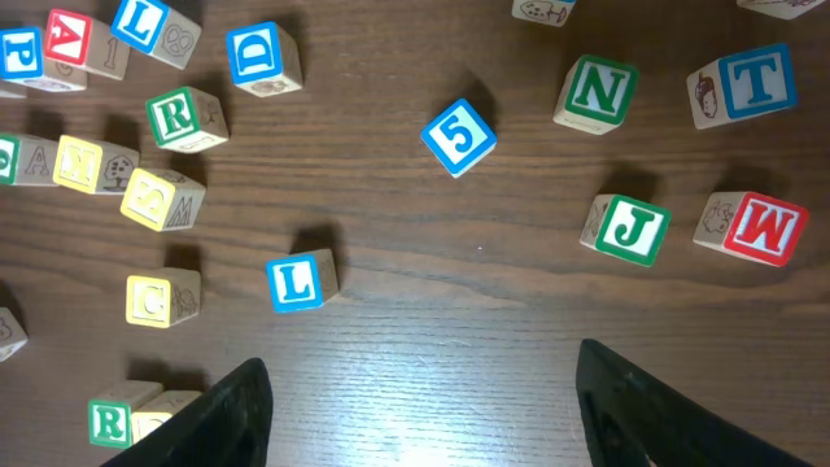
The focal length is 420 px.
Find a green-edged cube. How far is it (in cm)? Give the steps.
Pixel: (186, 116)
Endpoints: (154, 131), (221, 110)
Size in pixels = √((221 − 154)² + (131 − 110)²) = 70 px
Actual size ≈ 4.0 cm
Depth = focal length × actual size / size in pixels = 420 × 4.0 / 70 = 24.0 cm
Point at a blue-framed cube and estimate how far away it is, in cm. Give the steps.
Pixel: (459, 138)
Endpoints: (441, 115), (478, 160)
Size in pixels = √((478 − 441)² + (160 − 115)²) = 58 px
Actual size ≈ 3.1 cm
Depth = focal length × actual size / size in pixels = 420 × 3.1 / 58 = 22.4 cm
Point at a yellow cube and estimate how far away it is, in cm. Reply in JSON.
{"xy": [162, 291], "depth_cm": 25.3}
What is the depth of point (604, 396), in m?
0.08
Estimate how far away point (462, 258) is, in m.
0.26
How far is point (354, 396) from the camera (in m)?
0.27
